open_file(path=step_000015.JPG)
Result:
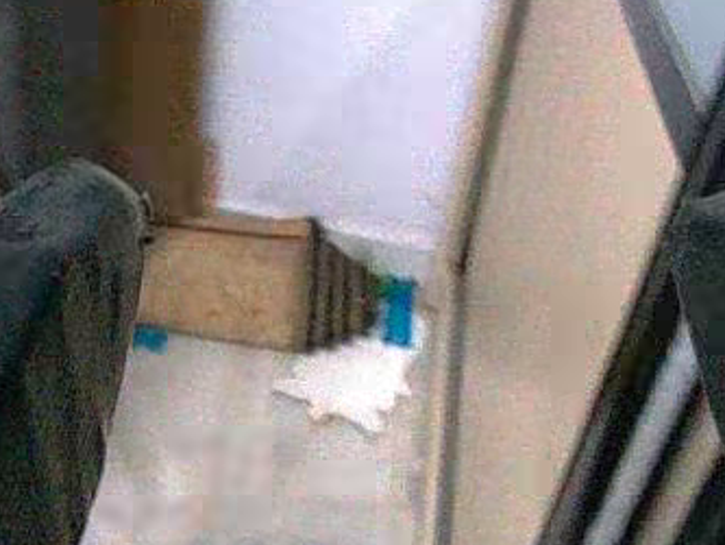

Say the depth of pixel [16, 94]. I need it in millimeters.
853
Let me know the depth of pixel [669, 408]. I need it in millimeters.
355
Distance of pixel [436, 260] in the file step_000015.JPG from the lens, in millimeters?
1353
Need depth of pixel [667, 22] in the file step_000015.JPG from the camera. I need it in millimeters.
445
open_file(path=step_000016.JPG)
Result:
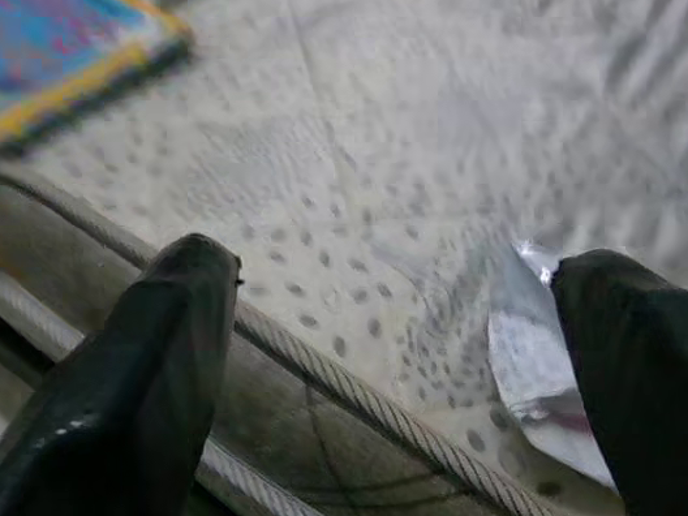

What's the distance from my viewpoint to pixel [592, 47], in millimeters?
400
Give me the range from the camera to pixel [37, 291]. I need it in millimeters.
292
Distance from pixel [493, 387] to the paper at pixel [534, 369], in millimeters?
18
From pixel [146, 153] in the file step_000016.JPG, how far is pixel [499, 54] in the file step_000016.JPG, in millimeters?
259
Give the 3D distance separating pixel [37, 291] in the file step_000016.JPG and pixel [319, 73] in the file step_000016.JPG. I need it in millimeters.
218
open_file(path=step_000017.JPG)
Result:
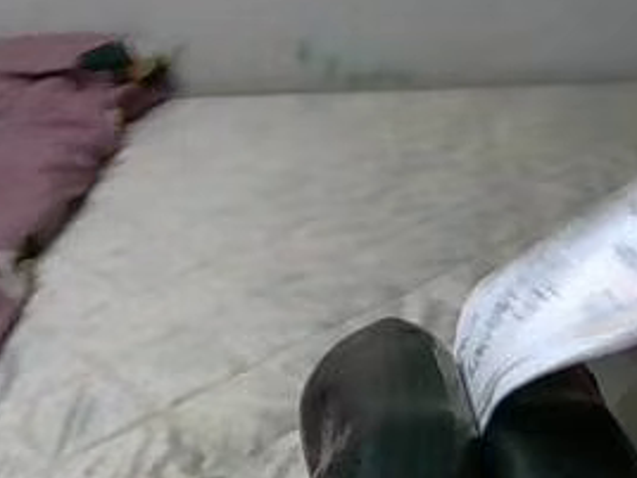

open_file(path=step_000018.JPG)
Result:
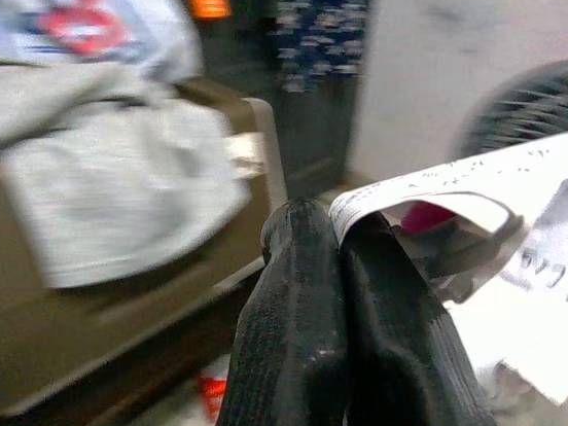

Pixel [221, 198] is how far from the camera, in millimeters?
390
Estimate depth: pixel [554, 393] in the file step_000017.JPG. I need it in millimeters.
80
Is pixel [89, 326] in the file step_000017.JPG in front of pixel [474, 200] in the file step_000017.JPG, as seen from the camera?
yes
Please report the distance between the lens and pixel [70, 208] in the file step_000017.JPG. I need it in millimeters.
1083
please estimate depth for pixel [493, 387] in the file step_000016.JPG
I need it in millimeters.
211
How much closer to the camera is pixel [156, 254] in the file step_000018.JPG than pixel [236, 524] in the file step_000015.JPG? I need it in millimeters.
696
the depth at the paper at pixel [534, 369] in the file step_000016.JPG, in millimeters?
208
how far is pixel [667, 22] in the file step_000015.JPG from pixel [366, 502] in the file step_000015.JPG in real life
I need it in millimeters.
778
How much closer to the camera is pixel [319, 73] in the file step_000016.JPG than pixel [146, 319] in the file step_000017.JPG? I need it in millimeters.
515
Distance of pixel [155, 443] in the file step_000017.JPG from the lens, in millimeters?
715
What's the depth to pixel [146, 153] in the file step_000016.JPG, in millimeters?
297
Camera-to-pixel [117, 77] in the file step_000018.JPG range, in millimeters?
364
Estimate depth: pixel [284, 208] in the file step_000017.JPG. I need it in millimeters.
1059
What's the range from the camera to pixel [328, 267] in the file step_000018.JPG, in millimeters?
67
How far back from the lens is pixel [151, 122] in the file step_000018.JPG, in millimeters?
357
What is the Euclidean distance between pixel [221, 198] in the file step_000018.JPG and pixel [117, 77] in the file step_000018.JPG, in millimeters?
137
